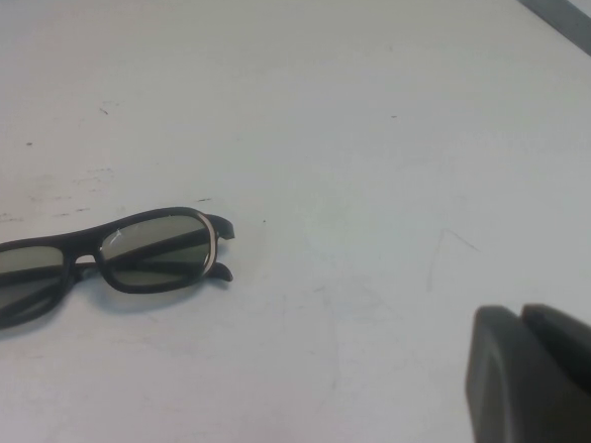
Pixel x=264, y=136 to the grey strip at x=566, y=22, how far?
~11.3 inches
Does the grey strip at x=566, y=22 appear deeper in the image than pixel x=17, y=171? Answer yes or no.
yes
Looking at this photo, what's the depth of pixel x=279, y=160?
~15.9 inches
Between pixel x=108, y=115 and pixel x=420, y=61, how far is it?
~9.8 inches
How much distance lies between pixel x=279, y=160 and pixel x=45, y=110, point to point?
~8.3 inches
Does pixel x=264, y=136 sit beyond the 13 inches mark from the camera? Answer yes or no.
yes
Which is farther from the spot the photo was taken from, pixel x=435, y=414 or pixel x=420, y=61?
pixel x=420, y=61
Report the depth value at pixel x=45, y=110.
~19.1 inches
